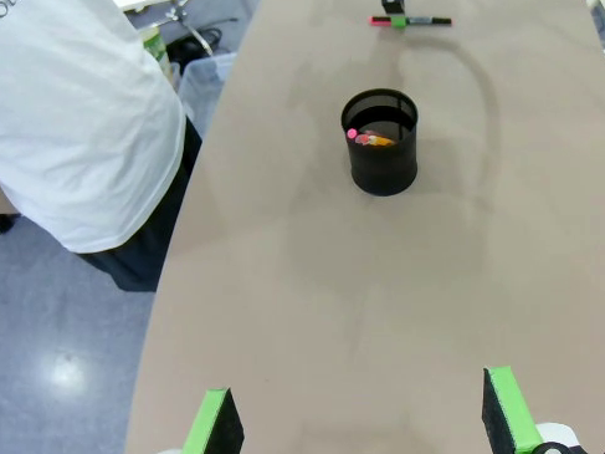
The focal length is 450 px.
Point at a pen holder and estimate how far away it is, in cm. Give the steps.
Location: (380, 117)
Edges: (379, 88), (379, 195)
Size in the image = 195 - 88 = 107 px
True size ≈ 12.6 cm
Depth = focal length · true size / size in the image = 450 · 12.6 / 107 = 53.0 cm
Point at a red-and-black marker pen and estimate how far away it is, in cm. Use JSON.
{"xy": [427, 19], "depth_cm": 64.6}
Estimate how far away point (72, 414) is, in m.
1.433
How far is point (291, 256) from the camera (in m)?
0.523
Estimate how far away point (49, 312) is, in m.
1.600
